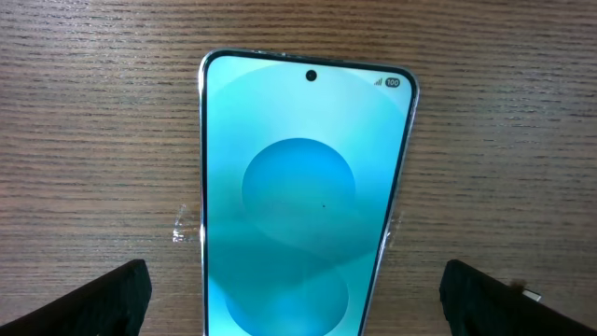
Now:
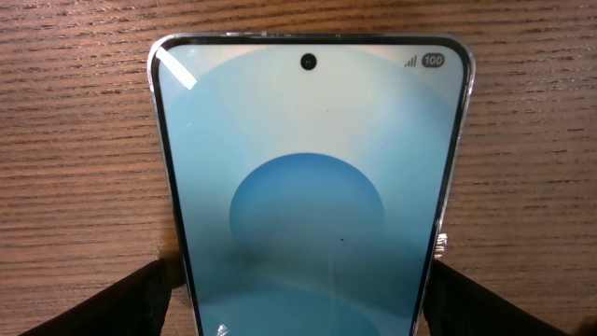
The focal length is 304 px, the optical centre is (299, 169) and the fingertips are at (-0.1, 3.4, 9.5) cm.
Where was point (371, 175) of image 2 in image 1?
[348, 158]
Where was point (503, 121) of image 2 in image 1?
[440, 130]
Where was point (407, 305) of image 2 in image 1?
[368, 264]
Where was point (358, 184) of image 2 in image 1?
[338, 164]
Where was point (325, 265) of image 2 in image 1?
[308, 225]
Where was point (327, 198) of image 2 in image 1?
[316, 173]
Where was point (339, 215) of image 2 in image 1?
[323, 187]
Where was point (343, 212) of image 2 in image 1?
[326, 185]
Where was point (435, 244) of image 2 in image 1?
[390, 216]
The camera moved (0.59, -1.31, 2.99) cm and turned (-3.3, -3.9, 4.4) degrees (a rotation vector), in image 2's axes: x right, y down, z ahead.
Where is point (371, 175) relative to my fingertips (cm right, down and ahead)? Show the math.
Match in image 1: (348, 158)
Lens distortion: small
Corrected for the turn = (348, 158) rotated by (3.3, 3.9, -4.4) degrees = (368, 136)
Parallax in y = 136 - 175 = -39 px
Pixels from centre = 136 - 169 = -33 px
Depth = (focal length * move down - pixels from centre * move ahead) / parallax = (304 * (-1.31) - (-33) * 2.99) / (-39) = (-398.24 - (-98.67)) / (-39) = -299.57 / (-39) = 7.7 cm
Right of the camera = (x - centre x) * depth / focal length = (371 - 299) * 7.7 / 304 = 1.8 cm
Down from the camera = (y - centre y) * depth / focal length = (175 - 169) * 7.7 / 304 = 0.2 cm
Offset = (right, down, depth) - fingertips = (1.8, 0.2, 7.7) - (-0.1, 3.4, 9.5) = (1.9, -3.2, -1.8) cm
Between the fingers? no
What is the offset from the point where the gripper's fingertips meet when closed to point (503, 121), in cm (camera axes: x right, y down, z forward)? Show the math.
Match in image 1: (440, 130)
Lens distortion: small
Corrected for the turn = (440, 130) rotated by (3.3, 3.9, -4.4) degrees = (463, 98)
Parallax in x = 463 - 503 = -40 px
Pixels from centre = 463 - 299 = 164 px
Depth = (focal length * move right - pixels from centre * move ahead) / parallax = (304 * 0.59 - 164 * 2.99) / (-40) = (179.36 - 490.36) / (-40) = -311 / (-40) = 7.8 cm
Right of the camera = (x - centre x) * depth / focal length = (503 - 299) * 7.8 / 304 = 5.2 cm
Down from the camera = (y - centre y) * depth / focal length = (121 - 169) * 7.8 / 304 = -1.2 cm
Offset = (right, down, depth) - fingertips = (5.2, -1.2, 7.8) - (-0.1, 3.4, 9.5) = (5.3, -4.6, -1.7) cm
Between the fingers? no
